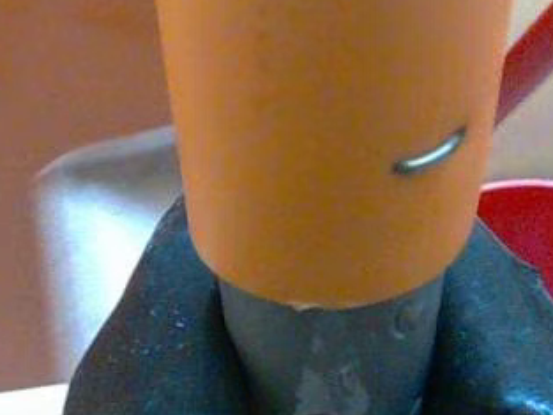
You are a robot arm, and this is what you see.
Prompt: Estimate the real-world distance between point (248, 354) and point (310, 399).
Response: My estimate is 7 millimeters.

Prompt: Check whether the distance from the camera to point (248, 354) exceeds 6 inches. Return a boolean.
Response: False

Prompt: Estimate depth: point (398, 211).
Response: 56 millimeters or so.

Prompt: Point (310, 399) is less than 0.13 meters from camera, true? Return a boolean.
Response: True

